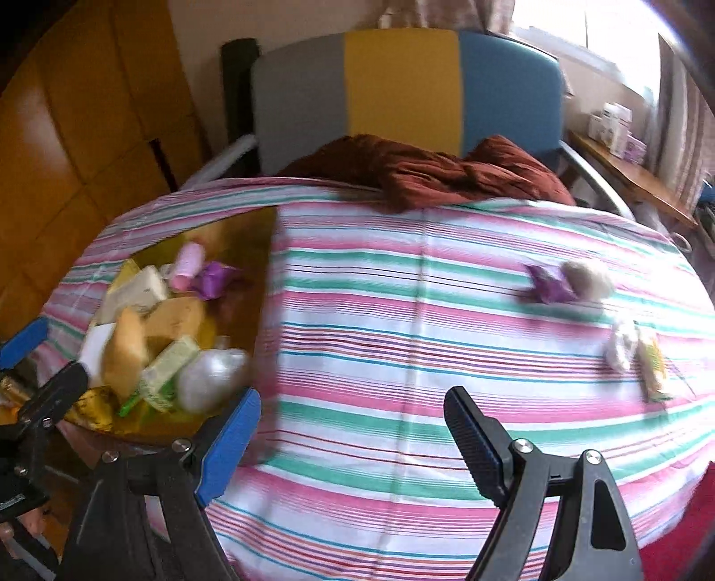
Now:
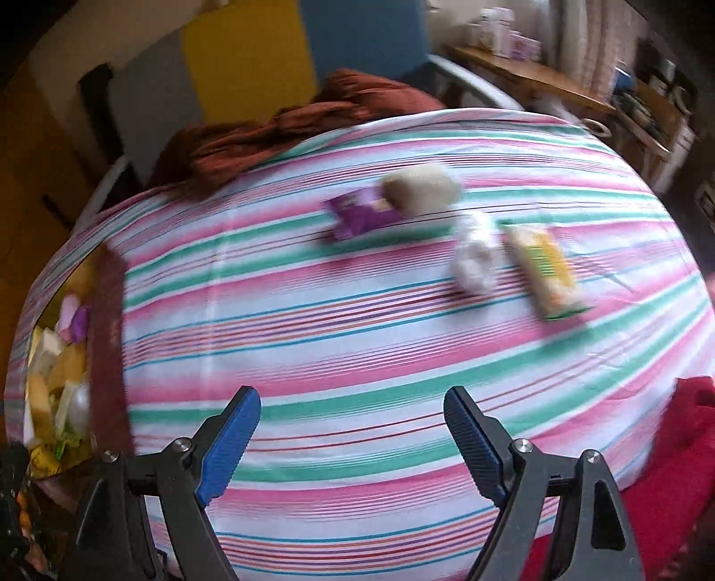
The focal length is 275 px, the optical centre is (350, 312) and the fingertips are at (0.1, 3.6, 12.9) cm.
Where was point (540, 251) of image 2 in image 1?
[652, 350]
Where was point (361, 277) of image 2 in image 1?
[548, 339]
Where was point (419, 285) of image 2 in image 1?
[584, 357]
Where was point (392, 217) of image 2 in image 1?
[571, 297]
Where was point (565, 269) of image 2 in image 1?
[663, 367]
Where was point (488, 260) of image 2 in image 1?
[628, 349]
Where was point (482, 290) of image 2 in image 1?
[621, 370]
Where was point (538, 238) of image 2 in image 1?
[651, 339]
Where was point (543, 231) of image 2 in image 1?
[654, 335]
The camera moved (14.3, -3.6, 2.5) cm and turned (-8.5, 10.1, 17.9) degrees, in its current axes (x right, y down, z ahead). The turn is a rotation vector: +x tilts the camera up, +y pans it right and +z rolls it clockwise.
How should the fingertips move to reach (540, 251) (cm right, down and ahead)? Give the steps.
In image 1: (652, 350)
Lens distortion: too large to triangulate
Depth ≈ 19.6 cm
Right of the camera ≈ 16.7 cm
Down from the camera ≈ -5.4 cm
From the fingertips = (right, down, depth) − fingertips = (16.7, -5.4, 19.6) − (0.1, 3.6, 12.9) = (16.6, -9.0, 6.7) cm
Is that point where the fingertips would close? no
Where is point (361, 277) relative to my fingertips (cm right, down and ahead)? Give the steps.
In image 1: (548, 339)
Lens distortion: too large to triangulate
Depth ≈ 22.9 cm
Right of the camera = (x − centre x) × depth / focal length = (361 − 350) × 22.9 / 275 = 0.9 cm
Down from the camera = (y − centre y) × depth / focal length = (277 − 312) × 22.9 / 275 = -2.9 cm
From the fingertips = (right, down, depth) − fingertips = (0.9, -2.9, 22.9) − (0.1, 3.6, 12.9) = (0.8, -6.5, 10.0) cm
Is that point where the fingertips would close? no
